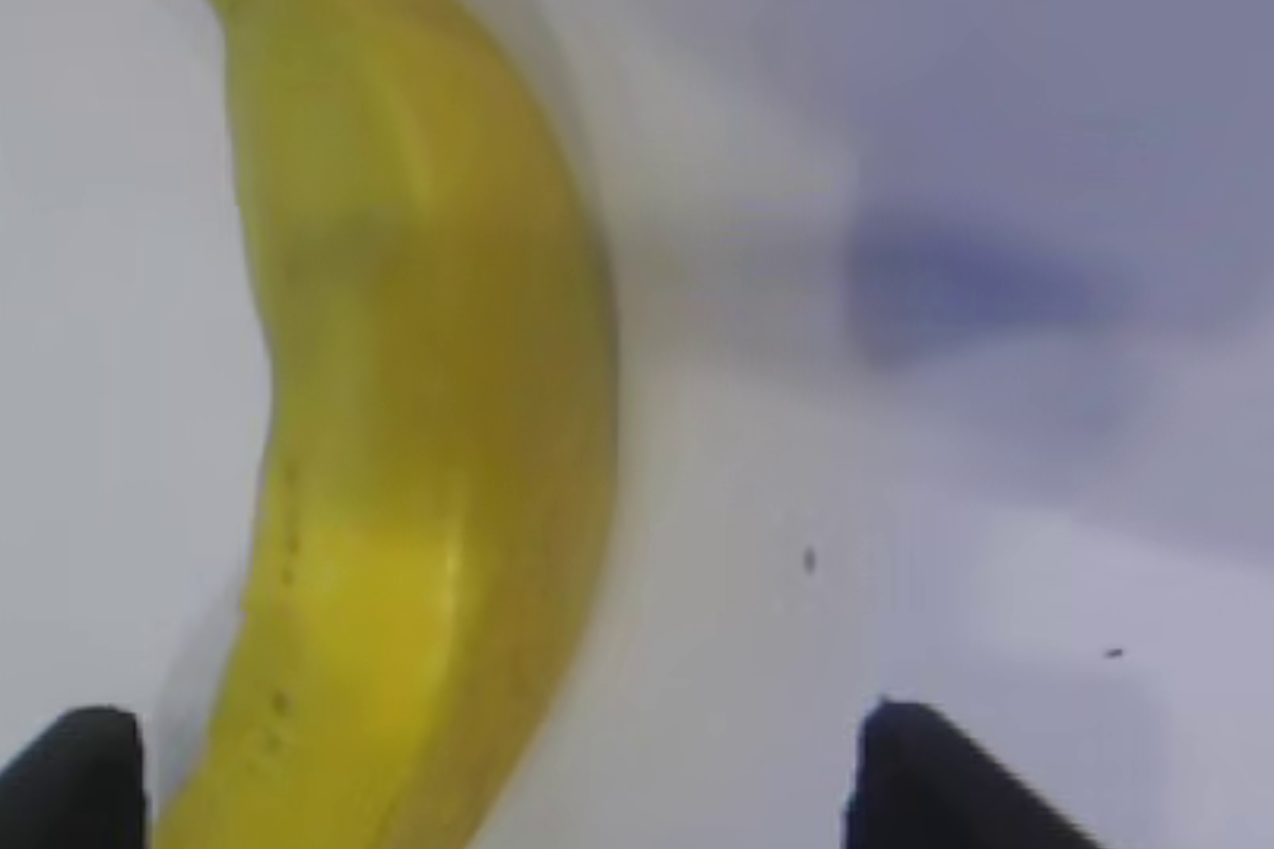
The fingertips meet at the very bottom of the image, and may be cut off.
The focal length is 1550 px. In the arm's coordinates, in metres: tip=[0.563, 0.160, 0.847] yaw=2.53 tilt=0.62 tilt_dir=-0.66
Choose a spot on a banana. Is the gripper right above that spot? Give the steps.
Banana: at (385, 495)
Going straight down, the gripper lands at: (840, 530)
Offset right in the image ≈ -0.033 m
Offset up in the image ≈ 0.009 m
Image right, in the arm's axes = (cos(yaw), sin(yaw)) = (cos(2.53), sin(2.53)) = (-0.819, 0.574)
Image up, in the arm's axes = (-sin(yaw), cos(yaw)) = (-0.574, -0.819)
Move = offset right × image right + offset up × image up = -0.033 × (-0.819, 0.574) + 0.009 × (-0.574, -0.819) = (0.022, -0.026) m
New position = tip + move = (0.563, 0.160) + (0.022, -0.026) = (0.585, 0.134) m
Distance to move = √(0.022² + (-0.026)²) = 0.034 m
Lined up (within 0.02 m)? 0.034 ≥ 0.02, so no
